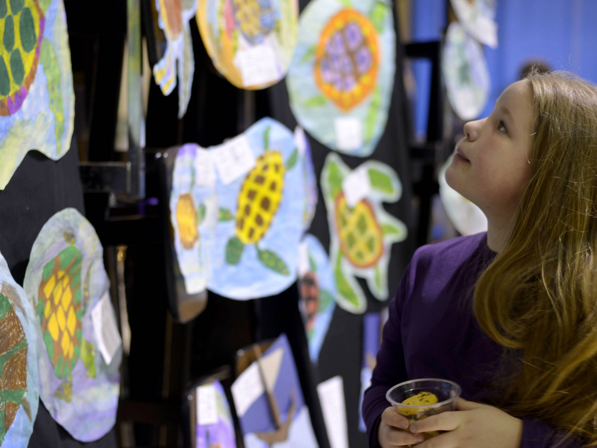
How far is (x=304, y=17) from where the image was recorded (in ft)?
5.72

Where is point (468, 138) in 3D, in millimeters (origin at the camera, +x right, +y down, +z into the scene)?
(262, -131, 991)

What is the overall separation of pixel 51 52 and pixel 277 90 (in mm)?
734

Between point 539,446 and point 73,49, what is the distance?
114cm

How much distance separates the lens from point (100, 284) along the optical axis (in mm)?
1159

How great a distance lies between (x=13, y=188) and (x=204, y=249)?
0.51 m

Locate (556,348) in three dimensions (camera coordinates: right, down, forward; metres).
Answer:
(0.34, 0.17, 0.85)

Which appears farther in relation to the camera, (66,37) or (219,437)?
(219,437)

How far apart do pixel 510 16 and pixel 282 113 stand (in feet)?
9.71

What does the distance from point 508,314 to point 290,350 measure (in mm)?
899

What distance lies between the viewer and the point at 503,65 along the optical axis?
13.4 ft

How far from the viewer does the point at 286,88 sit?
1.70 m

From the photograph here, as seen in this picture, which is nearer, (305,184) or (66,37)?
(66,37)

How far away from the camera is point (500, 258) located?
35.6 inches

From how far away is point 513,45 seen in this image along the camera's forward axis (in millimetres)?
4062

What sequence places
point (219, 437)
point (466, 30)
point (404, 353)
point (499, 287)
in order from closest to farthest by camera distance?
1. point (499, 287)
2. point (404, 353)
3. point (219, 437)
4. point (466, 30)

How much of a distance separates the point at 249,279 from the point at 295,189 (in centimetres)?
29

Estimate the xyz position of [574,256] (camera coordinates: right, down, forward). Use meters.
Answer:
(0.38, 0.04, 0.88)

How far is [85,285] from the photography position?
1.11 m

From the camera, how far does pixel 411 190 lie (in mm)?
2236

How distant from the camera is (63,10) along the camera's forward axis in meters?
1.04

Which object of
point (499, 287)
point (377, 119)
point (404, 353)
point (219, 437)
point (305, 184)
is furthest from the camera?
point (377, 119)

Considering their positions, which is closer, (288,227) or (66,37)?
(66,37)
